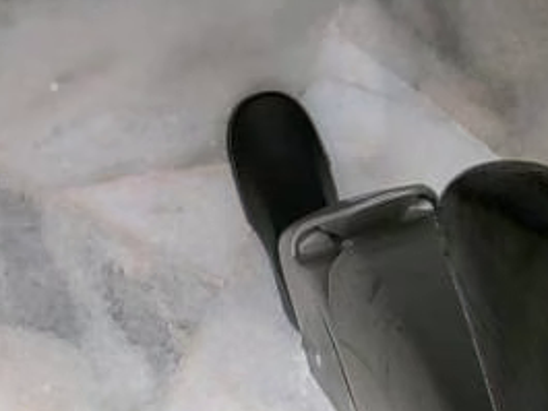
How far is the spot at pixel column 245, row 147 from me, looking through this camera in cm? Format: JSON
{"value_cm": 61.3}
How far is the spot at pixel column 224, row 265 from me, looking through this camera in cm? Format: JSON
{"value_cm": 64.3}
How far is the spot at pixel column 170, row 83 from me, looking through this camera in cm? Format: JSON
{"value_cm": 61.3}
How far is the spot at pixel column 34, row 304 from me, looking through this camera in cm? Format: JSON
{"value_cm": 63.1}
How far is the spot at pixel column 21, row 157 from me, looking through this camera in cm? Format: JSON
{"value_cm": 61.0}
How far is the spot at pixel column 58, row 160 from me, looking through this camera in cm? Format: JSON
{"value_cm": 61.3}
